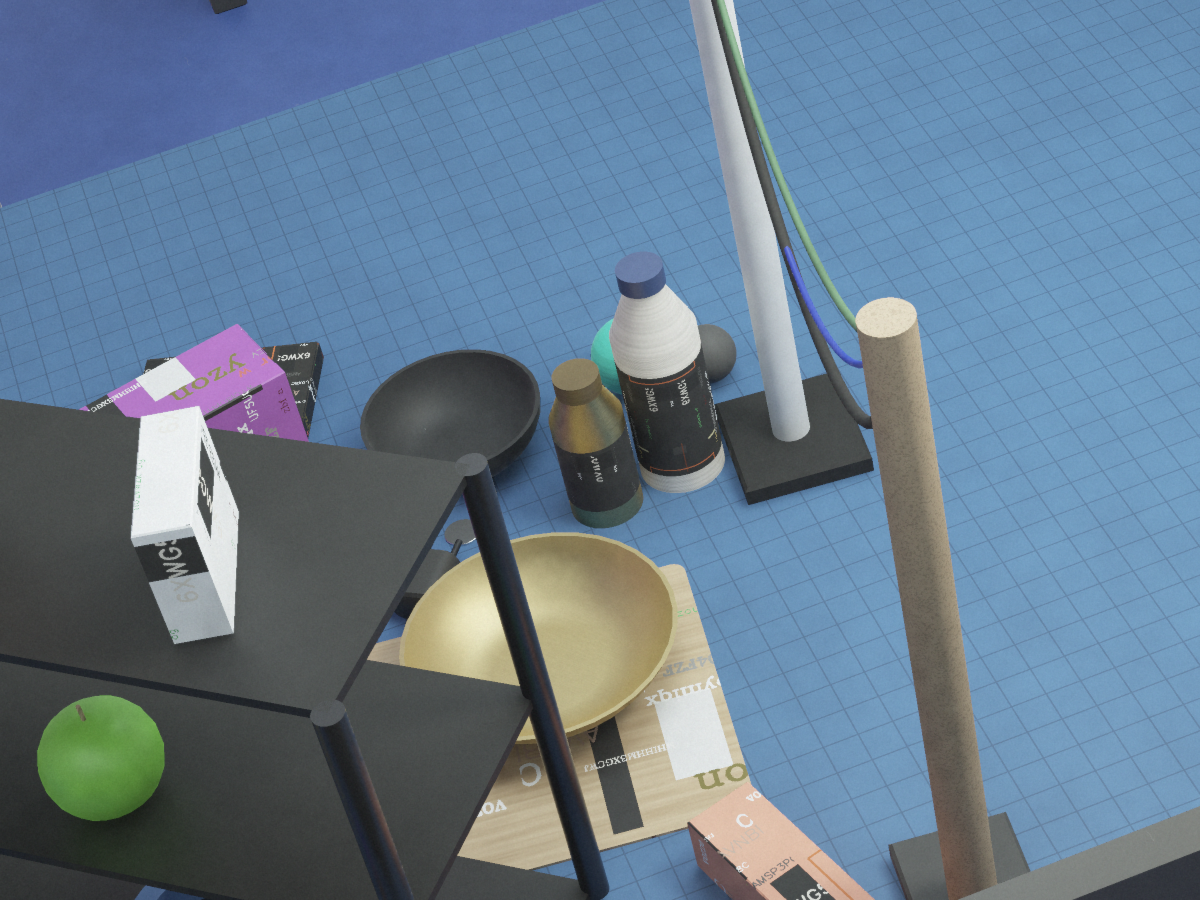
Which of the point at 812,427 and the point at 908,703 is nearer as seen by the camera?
the point at 908,703

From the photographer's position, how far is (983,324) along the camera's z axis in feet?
6.217

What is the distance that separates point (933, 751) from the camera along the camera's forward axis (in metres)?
1.439

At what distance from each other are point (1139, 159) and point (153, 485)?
933mm

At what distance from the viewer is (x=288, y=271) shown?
2.080m

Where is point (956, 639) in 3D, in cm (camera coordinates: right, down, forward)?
(17.5, 9.3, 138.6)

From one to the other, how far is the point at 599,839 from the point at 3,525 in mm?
411

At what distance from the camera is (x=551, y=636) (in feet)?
5.728

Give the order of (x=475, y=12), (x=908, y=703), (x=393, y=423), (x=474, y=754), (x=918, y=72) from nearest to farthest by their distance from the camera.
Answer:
(x=474, y=754) → (x=908, y=703) → (x=393, y=423) → (x=918, y=72) → (x=475, y=12)

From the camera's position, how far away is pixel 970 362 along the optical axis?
1869mm

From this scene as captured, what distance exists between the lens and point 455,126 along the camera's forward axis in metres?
2.176

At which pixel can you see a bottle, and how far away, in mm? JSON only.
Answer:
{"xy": [593, 447], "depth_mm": 1770}

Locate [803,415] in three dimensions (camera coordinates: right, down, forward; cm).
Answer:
(13.1, -2.2, 181.5)

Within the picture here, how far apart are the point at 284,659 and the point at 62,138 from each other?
95.82 inches

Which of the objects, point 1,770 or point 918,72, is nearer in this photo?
point 1,770

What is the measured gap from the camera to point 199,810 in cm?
146.9

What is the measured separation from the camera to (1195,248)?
1912 mm

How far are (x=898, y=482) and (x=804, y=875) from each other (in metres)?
0.310
